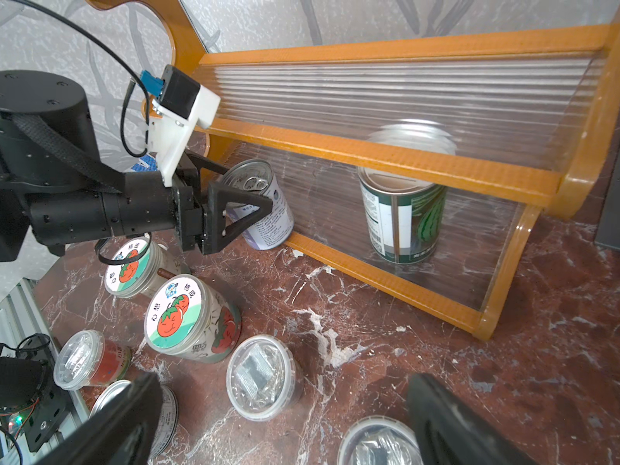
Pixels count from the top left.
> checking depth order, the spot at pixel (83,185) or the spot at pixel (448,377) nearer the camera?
The spot at pixel (83,185).
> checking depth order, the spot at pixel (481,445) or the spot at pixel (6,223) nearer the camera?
The spot at pixel (481,445).
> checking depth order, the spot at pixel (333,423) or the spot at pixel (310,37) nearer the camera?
The spot at pixel (333,423).
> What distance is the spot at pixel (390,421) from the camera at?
Roughly 203 mm.
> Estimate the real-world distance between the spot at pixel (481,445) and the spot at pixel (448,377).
Roughly 230 mm.
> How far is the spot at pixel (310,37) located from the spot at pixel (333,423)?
Roughly 651 mm.
